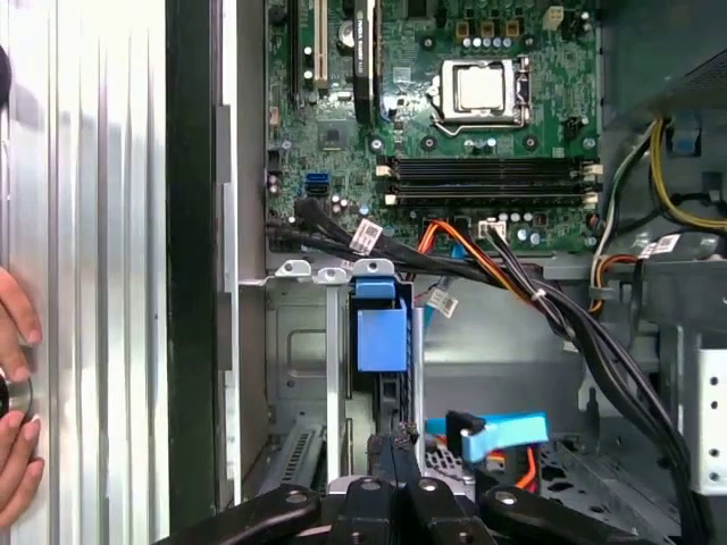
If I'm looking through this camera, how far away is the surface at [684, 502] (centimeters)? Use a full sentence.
The distance between the lens and the surface at [684, 502] is 21.0 cm.
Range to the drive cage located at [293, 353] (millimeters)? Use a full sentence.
The range from the camera to the drive cage located at [293, 353] is 346 mm.
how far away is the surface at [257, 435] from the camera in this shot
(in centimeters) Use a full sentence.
The surface at [257, 435] lies at roughly 29.4 cm from the camera.
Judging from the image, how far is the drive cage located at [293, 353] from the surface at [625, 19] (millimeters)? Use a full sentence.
The Euclidean distance from the drive cage located at [293, 353] to the surface at [625, 19] measures 337 mm.
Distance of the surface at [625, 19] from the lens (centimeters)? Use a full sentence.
From the lens, the surface at [625, 19] is about 30.9 cm away.
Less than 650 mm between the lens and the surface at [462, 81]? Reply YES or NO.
YES.
